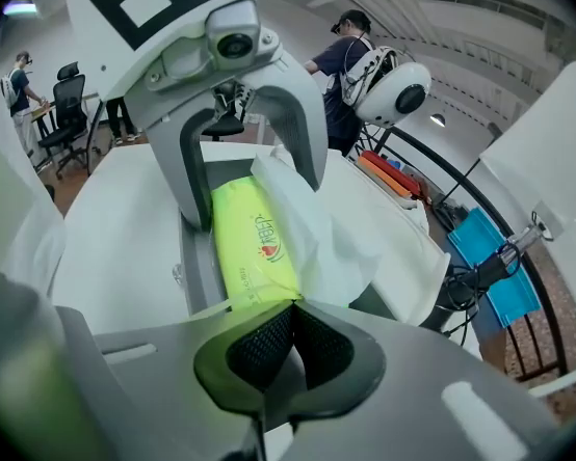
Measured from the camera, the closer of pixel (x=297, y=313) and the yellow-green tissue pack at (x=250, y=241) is pixel (x=297, y=313).
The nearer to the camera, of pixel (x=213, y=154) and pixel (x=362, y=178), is pixel (x=362, y=178).
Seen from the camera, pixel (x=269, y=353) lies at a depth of 7.9 centimeters.
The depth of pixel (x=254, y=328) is 6.9 centimeters.
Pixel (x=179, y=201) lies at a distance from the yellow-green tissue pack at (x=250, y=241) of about 6.2 centimeters.
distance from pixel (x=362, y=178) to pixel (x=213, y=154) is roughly 29.4 centimeters
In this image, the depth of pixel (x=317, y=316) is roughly 8.4 centimeters.
